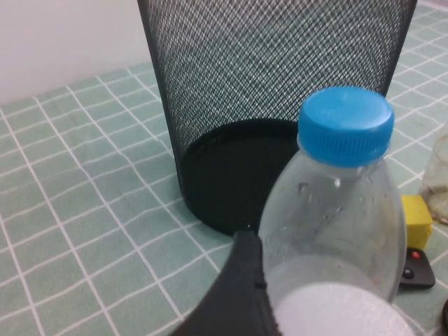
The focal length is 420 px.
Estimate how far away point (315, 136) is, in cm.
14.4
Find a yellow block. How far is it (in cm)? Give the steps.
Position in the image: (418, 220)
Endpoints: (415, 194), (422, 248)
Apparent size = √((422 - 415)² + (248 - 194)²) = 54 px
True size ≈ 4.7 cm
Distance from the camera = focal length × true size / apparent size = 420 × 4.7 / 54 = 36.6 cm
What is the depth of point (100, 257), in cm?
38.4
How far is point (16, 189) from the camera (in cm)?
46.3
